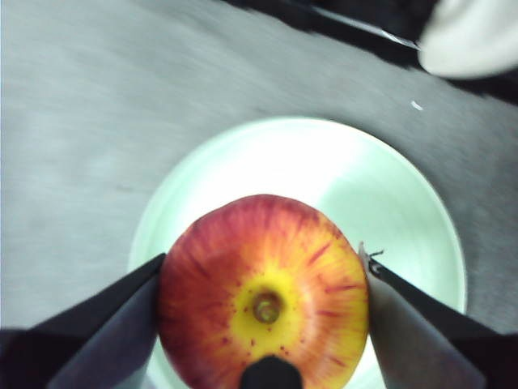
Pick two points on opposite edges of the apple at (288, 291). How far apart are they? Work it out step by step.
Physical size ≈ 6.3 cm
Endpoints: (159, 291), (367, 291)
Size in pixels = 367 − 159 = 208 px
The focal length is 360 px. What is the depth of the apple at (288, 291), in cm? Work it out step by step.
Distance from the camera = focal length × physical size / size in pixels = 360 × 6.3 / 208 = 10.9 cm
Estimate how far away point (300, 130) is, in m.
0.245
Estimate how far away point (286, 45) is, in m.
0.283
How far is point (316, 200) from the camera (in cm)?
25.3
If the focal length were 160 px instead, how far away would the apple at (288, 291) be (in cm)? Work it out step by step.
Distance from the camera = focal length × physical size / size in pixels = 160 × 6.3 / 208 = 4.8 cm
